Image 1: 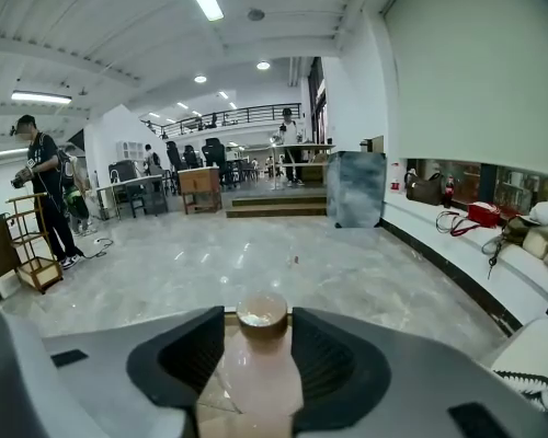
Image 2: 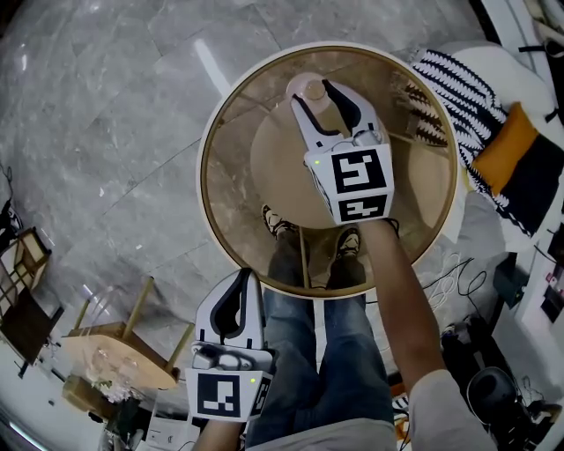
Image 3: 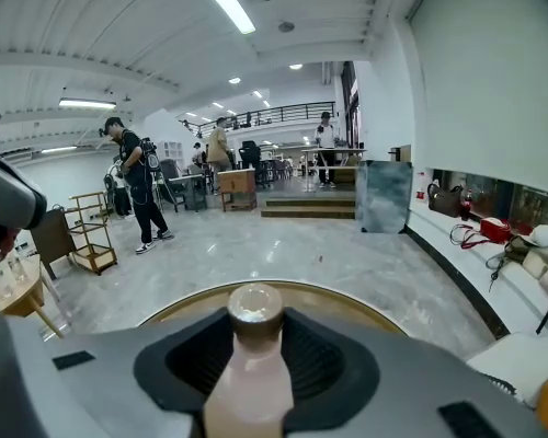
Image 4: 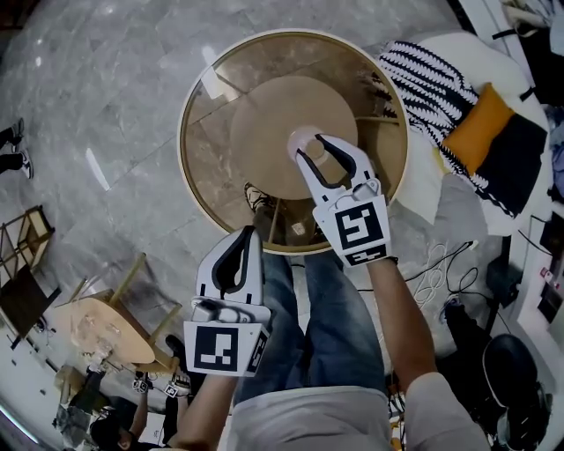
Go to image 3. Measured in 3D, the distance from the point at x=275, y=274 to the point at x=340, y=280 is 0.45m.
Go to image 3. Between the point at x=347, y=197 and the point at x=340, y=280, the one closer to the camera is the point at x=340, y=280.
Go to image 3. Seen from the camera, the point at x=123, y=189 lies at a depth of 3.14m.
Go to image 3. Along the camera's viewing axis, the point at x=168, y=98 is 2.80m out.
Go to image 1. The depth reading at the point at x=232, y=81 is 4.34m.
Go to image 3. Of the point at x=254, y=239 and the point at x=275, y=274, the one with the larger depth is the point at x=254, y=239.
